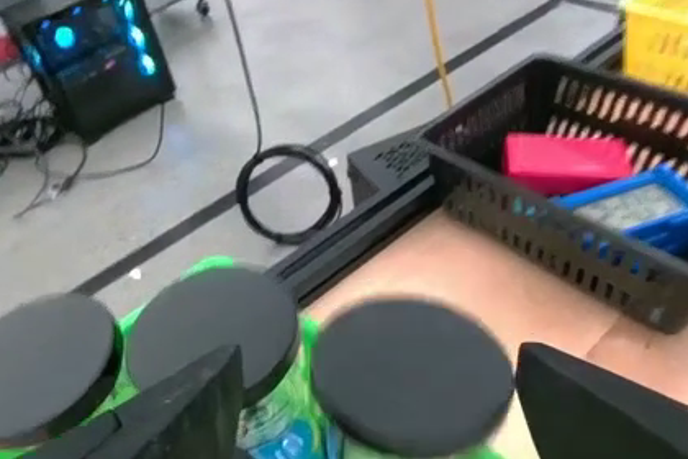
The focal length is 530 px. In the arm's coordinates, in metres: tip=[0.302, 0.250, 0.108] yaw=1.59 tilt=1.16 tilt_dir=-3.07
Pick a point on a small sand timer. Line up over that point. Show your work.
Small sand timer: pixel (413, 374)
Going straight down, the gripper lands at: (377, 361)
Offset right in the picture ≈ 0.007 m
Offset up in the picture ≈ -0.005 m
Picture right, in the arm's axes = (cos(yaw), sin(yaw)) = (cos(1.59), sin(1.59)) = (-0.019, 1.000)
Picture up, in the arm's axes = (-sin(yaw), cos(yaw)) = (-1.000, -0.019)
Move = offset right · picture right + offset up · picture up = 0.007 · (-0.019, 1.000) + (-0.005) · (-1.000, -0.019) = (0.005, 0.007) m
Goal = tip + move = (0.302, 0.250) + (0.005, 0.007) = (0.307, 0.257) m
Distance to move = √(0.005² + 0.007²) = 0.009 m
Lined up before the move (within 0.02 m)? 0.009 < 0.02, so yes
